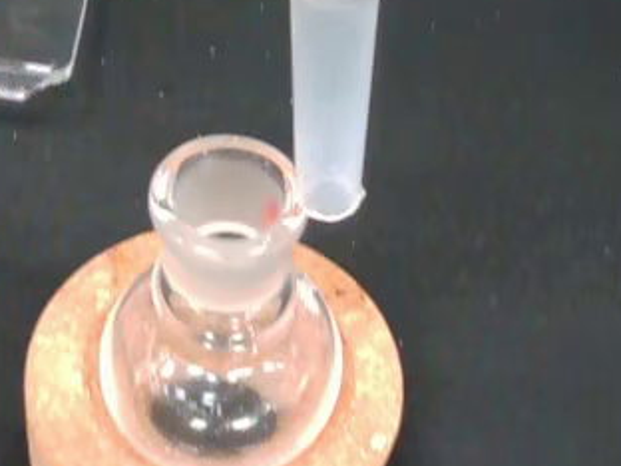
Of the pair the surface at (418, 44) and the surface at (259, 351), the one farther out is the surface at (418, 44).
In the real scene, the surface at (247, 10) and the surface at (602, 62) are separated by 4.4 inches, point to point.
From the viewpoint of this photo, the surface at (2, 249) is 12.0 inches away.
